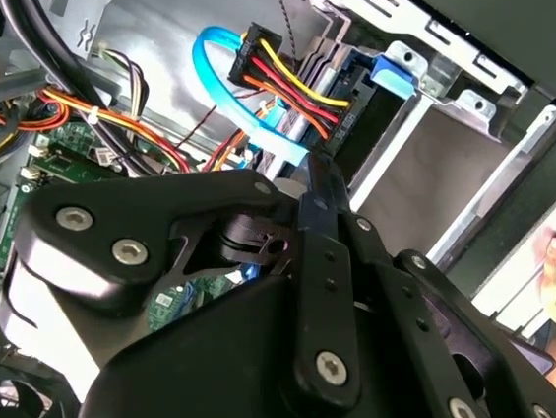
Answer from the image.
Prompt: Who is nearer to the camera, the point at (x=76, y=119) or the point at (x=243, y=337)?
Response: the point at (x=243, y=337)

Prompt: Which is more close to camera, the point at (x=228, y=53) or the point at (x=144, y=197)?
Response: the point at (x=144, y=197)

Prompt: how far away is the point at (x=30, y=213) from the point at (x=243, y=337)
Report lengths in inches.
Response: 1.8 inches

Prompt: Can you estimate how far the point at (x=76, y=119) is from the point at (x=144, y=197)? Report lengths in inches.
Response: 9.5 inches

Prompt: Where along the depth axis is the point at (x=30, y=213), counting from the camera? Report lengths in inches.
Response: 2.8 inches

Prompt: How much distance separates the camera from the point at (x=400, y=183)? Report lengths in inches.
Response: 10.9 inches

